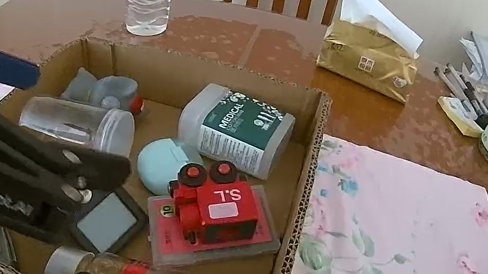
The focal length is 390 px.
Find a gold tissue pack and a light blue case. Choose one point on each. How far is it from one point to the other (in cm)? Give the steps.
Gold tissue pack: pixel (369, 63), depth ≈ 44.2 cm
Light blue case: pixel (160, 161), depth ≈ 29.4 cm
Difference across the image ≈ 27.1 cm
Depth difference = 44.2 - 29.4 = 14.8 cm
Distance = sqrt(difference across the image^2 + depth difference^2) = sqrt(27.1^2 + 14.8^2) = 30.9 cm
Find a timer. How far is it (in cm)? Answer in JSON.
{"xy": [108, 220], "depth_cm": 24.8}
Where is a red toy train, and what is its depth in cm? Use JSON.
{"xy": [222, 205], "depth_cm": 24.2}
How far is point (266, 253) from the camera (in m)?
0.263
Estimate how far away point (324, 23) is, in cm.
108.5
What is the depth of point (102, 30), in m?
0.505
